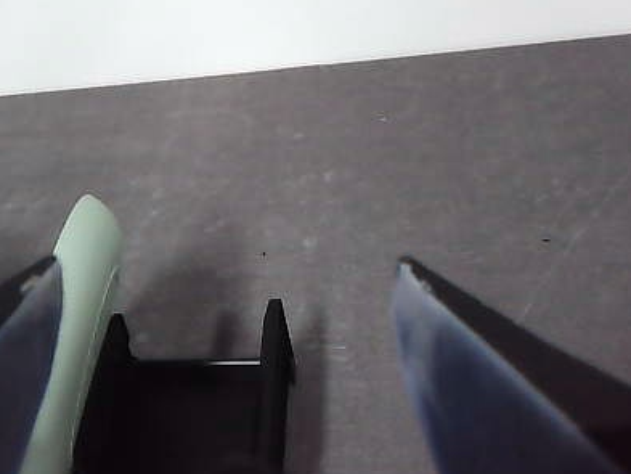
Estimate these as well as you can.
In the wrist camera frame, the gripper points at the rack at pixel (183, 428) by going down.
Relative to the end effector, the rack at pixel (183, 428) falls on the left.
Along where the gripper points, the separation between its tips and the rack at pixel (183, 428) is eleven inches.
